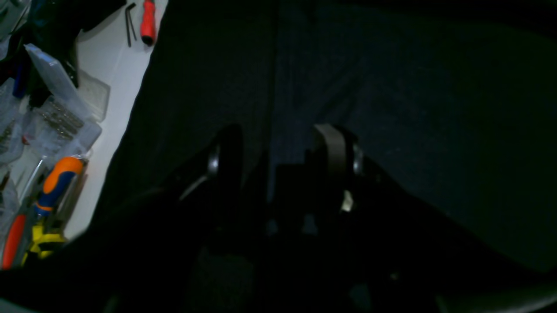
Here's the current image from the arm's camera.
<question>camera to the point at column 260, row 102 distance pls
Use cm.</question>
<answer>25.4 cm</answer>
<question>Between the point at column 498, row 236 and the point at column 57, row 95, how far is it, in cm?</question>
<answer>49.6 cm</answer>
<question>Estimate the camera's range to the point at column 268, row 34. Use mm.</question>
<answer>282 mm</answer>
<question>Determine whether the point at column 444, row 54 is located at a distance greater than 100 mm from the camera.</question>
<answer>yes</answer>
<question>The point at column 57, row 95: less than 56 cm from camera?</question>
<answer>yes</answer>
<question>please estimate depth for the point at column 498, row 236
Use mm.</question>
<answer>164 mm</answer>
